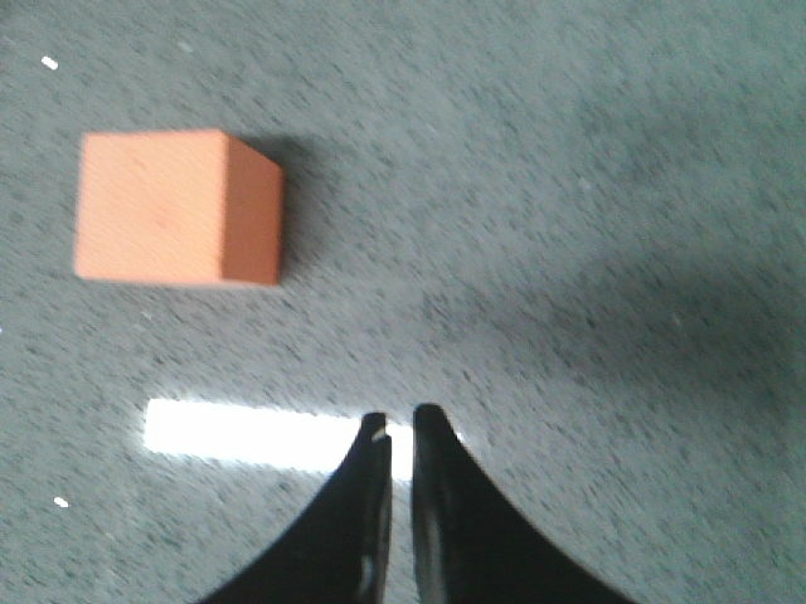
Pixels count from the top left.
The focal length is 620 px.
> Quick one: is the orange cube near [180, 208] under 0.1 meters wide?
Yes
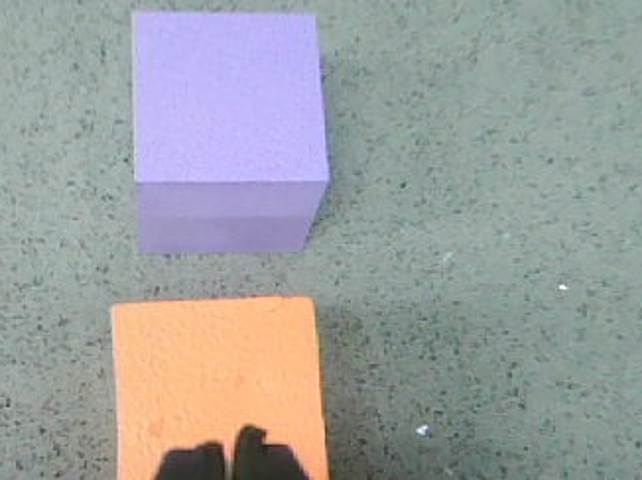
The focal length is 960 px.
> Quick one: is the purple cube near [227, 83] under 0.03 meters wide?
No
